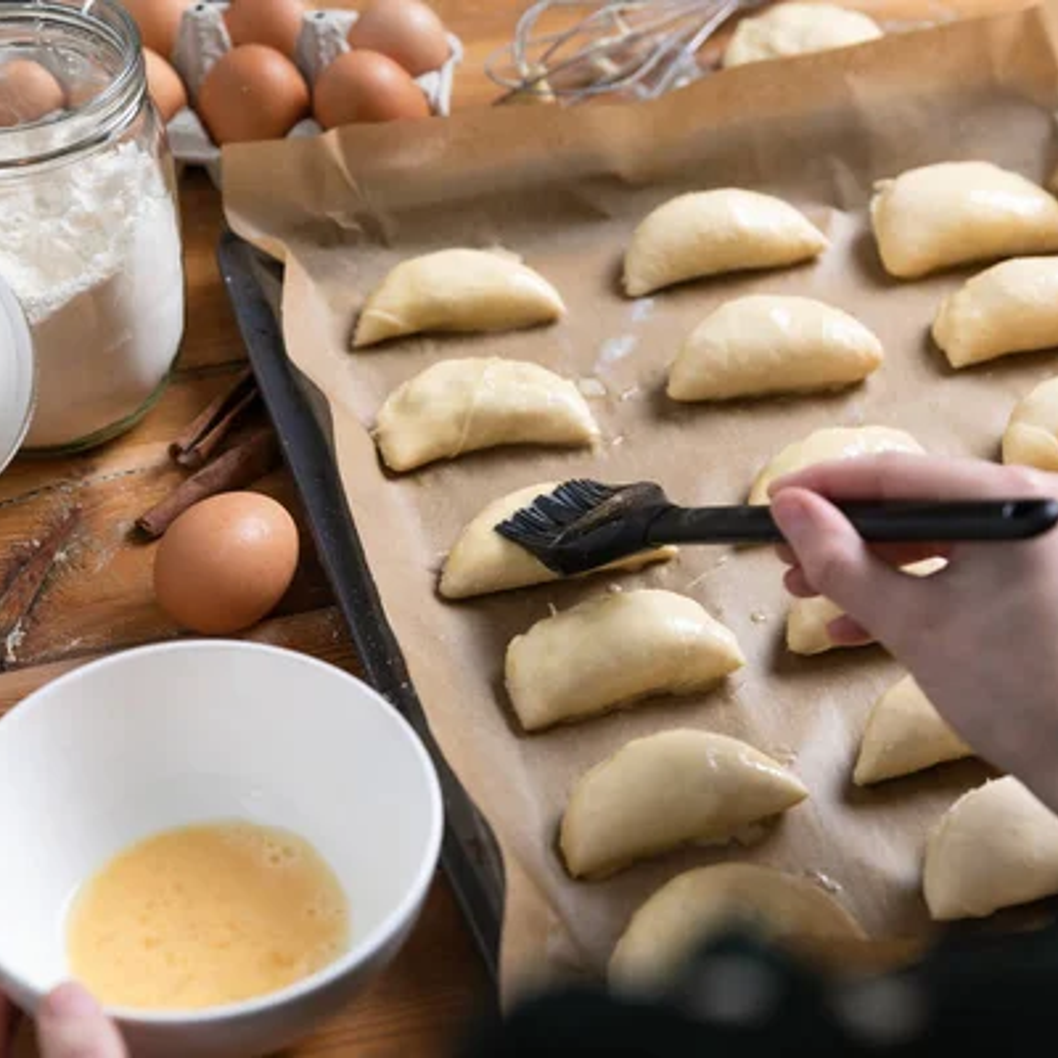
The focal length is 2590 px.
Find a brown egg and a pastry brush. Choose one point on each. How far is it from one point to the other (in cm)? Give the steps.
Brown egg: pixel (226, 562), depth ~ 93.8 cm
Pastry brush: pixel (662, 522), depth ~ 90.3 cm
Offset in the image plane ~ 15.8 cm
Depth offset = 93.8 - 90.3 = 3.5 cm
Total distance = sqrt(offset in the image plane**2 + depth offset**2) = sqrt(15.8**2 + 3.5**2) = 16.2 cm
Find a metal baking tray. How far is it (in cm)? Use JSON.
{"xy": [355, 572], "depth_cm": 96.5}
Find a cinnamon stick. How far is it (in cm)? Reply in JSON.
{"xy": [218, 477], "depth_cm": 100.7}
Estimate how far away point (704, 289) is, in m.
1.11
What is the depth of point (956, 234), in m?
1.11
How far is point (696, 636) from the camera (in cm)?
93.5
